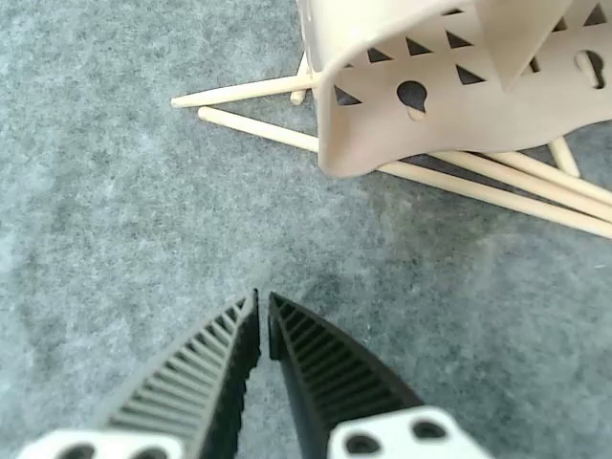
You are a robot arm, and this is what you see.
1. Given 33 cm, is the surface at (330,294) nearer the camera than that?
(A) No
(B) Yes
(B)
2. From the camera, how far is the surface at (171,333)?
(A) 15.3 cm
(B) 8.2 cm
(A)
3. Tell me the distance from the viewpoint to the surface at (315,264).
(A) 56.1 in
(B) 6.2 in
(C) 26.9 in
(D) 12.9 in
(B)
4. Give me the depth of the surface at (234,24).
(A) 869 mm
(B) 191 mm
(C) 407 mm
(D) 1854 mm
(B)
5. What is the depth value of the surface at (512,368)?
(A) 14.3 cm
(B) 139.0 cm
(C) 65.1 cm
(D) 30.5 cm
(A)
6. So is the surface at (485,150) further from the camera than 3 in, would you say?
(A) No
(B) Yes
(B)
